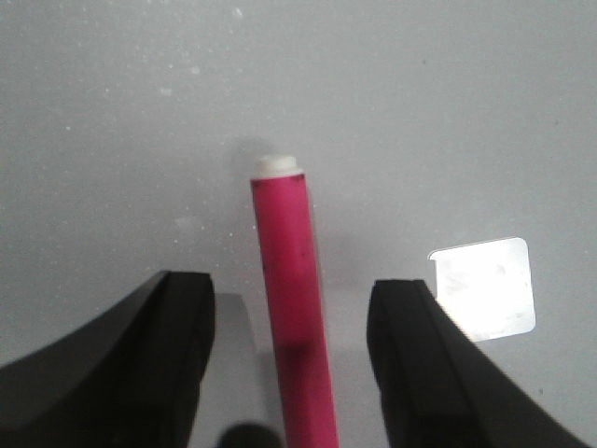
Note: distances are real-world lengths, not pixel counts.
[request] Judging from the image, how far is point column 235, row 252 from point column 132, row 400? Reply in plain English.
[reply] 67mm or so.
[request] Now find how far point column 256, row 308 is from point column 504, row 281. Reply in plain English.
[reply] Best guess: 77mm.
[request] Camera distance of point column 235, row 252? Reply in plain English.
[reply] It's roughly 139mm from the lens.
